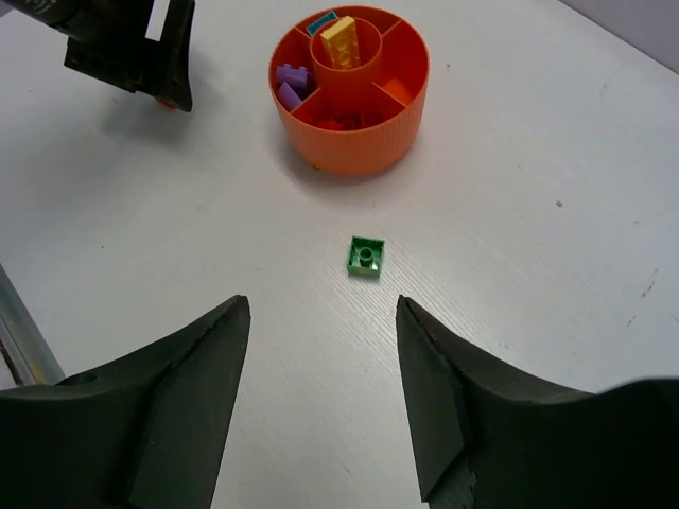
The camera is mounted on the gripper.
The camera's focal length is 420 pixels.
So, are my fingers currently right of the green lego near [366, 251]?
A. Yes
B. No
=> B.
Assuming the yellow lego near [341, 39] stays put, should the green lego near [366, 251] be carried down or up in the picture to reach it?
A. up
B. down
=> A.
